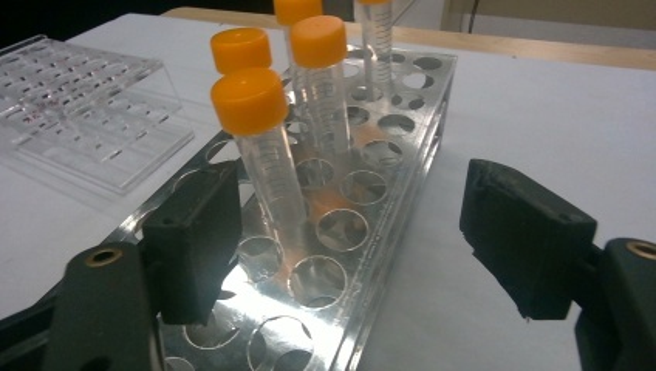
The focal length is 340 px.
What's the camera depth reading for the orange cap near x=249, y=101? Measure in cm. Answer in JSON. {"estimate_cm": 9.2}
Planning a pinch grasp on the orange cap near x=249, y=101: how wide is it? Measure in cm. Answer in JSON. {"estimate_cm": 1.9}
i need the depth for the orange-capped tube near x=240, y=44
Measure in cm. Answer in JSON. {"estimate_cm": 11.5}
